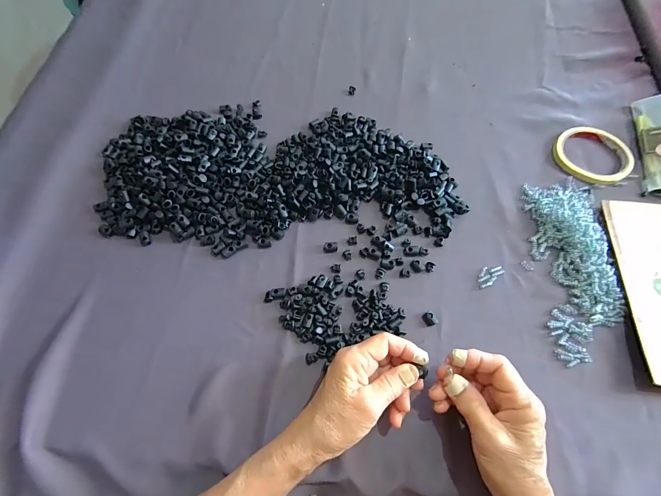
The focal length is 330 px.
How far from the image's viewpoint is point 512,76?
19.90 inches

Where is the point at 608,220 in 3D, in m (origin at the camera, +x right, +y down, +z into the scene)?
(0.331, -0.032, 0.394)

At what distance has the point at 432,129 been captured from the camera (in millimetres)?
458

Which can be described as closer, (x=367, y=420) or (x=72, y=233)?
(x=367, y=420)

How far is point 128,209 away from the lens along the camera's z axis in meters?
0.38

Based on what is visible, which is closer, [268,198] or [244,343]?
[244,343]

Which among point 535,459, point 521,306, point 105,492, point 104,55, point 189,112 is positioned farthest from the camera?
point 104,55

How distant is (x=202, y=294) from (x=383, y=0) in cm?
58.5

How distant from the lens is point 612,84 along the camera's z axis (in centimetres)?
50.5

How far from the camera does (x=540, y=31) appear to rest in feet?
1.82

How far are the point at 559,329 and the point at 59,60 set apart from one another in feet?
2.42

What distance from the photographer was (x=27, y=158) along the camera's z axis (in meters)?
0.41

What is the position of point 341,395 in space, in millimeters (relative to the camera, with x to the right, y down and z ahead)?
(8, 116, 260)

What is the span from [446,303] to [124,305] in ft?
1.11

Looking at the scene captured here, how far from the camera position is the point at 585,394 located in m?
0.32

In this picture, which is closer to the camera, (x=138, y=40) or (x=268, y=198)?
(x=268, y=198)

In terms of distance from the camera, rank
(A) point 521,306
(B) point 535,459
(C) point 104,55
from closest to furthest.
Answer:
1. (B) point 535,459
2. (A) point 521,306
3. (C) point 104,55

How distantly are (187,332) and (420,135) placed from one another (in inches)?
14.77

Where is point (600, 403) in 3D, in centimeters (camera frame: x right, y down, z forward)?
(26.1, 15.0, 32.0)

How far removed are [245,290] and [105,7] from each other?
0.53m

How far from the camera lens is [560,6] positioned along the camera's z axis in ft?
1.91

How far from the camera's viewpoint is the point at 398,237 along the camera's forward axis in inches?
15.18

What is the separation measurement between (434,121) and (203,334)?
0.40 m
